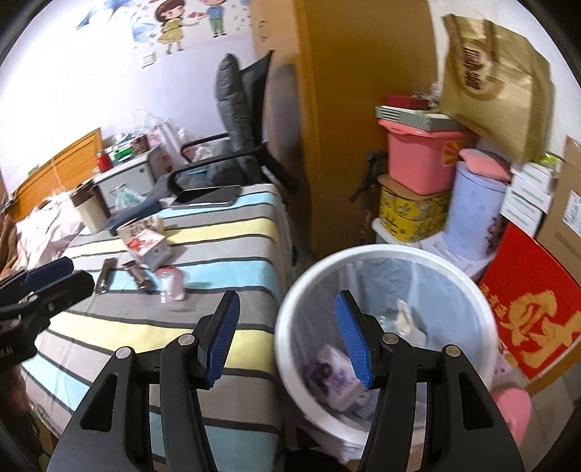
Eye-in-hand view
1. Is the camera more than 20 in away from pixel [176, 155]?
Yes.
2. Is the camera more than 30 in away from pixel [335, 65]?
No.
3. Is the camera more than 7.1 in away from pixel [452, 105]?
Yes.
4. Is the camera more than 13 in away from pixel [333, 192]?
Yes.
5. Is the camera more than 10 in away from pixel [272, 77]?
Yes.
